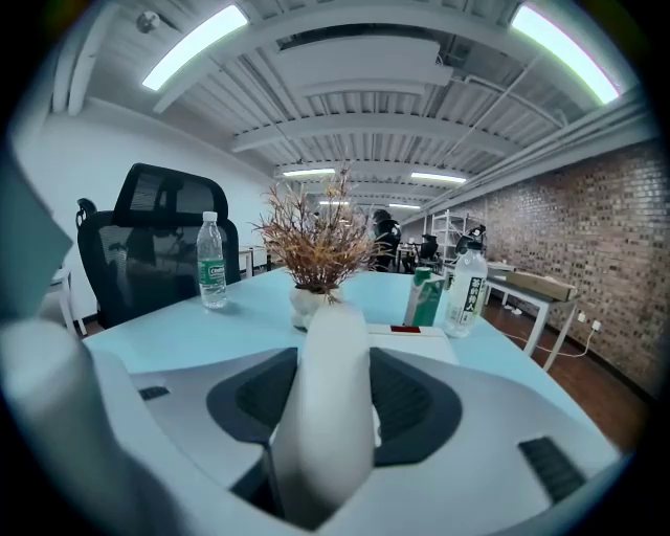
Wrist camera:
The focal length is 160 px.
farther from camera (the spot at x=276, y=273 vs the spot at x=419, y=278):
The spot at x=276, y=273.
the green carton at x=425, y=297 depth from viewpoint:
246 mm.
the green carton at x=425, y=297 to the spot at x=464, y=332 dist:
130 mm.
camera depth of the spot at x=464, y=332:
252 mm.
the spot at x=322, y=280 camera range:
251 mm.
nearer to lens (the spot at x=330, y=129 / the spot at x=281, y=149):
The spot at x=330, y=129.
